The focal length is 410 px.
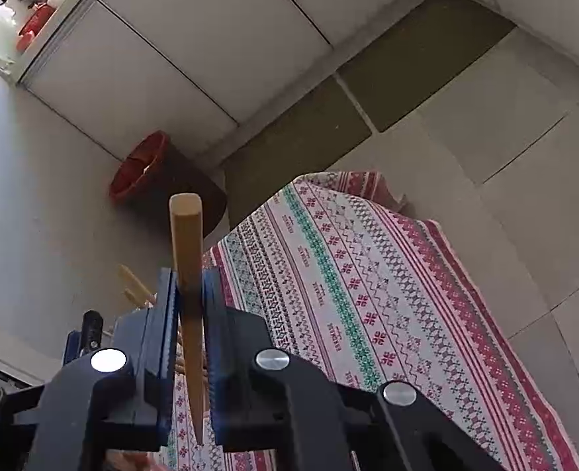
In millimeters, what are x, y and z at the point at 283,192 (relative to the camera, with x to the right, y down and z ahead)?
(-10, -71, 675)

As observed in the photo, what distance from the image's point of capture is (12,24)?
109.8cm

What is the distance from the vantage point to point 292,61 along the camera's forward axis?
1.19 m

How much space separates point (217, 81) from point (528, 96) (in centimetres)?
89.9

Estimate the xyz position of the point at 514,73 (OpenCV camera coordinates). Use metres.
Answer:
(0.548, -0.342, 0.797)

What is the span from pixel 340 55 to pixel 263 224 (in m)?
0.80

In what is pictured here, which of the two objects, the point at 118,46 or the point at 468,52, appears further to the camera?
the point at 118,46

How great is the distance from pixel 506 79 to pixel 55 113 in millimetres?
1328

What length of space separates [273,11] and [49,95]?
76.8 cm

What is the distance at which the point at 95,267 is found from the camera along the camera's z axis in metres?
0.99

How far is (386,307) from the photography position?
463 millimetres

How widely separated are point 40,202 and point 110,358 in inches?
41.30

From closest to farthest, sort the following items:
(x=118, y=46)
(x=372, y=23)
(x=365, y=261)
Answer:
(x=365, y=261)
(x=118, y=46)
(x=372, y=23)

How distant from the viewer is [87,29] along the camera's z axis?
0.97 metres

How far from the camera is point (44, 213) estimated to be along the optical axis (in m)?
0.92

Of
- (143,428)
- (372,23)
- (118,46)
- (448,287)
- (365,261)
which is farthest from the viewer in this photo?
(372,23)

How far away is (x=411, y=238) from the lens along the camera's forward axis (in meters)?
0.49

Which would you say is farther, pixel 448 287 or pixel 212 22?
pixel 212 22

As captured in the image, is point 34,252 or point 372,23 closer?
point 34,252

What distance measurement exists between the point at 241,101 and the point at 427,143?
64.2cm

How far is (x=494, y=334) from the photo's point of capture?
0.38 meters

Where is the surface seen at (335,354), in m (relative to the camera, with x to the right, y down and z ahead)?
(0.059, 0.141, 0.472)

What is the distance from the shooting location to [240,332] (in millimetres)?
90
